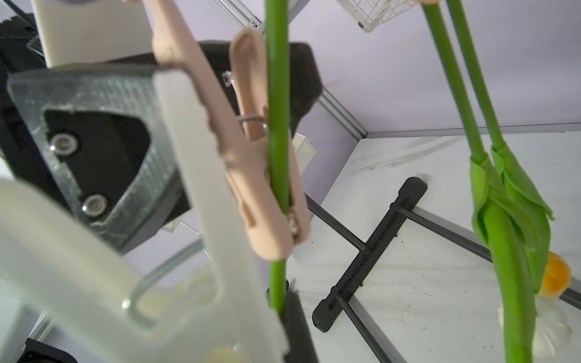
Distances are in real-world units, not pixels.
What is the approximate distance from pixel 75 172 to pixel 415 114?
2.035ft

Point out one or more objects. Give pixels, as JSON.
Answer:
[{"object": "pink clothespin", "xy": [258, 173]}]

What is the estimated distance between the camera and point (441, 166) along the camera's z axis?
50.2 cm

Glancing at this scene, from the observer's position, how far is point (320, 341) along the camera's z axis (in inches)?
19.62

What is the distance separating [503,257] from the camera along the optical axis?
126 millimetres

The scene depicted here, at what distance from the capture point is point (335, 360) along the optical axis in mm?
458

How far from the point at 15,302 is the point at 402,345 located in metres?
0.430

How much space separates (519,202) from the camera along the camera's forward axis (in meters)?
0.133

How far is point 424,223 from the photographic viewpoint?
44.7 cm

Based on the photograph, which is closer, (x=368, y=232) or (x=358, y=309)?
(x=358, y=309)

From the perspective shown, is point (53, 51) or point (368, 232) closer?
point (53, 51)

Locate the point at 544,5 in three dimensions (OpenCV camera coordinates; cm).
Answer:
(27.6, -18.0, 29.0)

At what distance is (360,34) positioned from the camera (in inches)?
18.95

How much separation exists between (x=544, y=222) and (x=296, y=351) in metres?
0.145

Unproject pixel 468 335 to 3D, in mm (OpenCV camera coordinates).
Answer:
(209, 168, 341)

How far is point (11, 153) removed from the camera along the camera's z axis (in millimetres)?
91

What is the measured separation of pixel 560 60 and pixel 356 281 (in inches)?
15.90
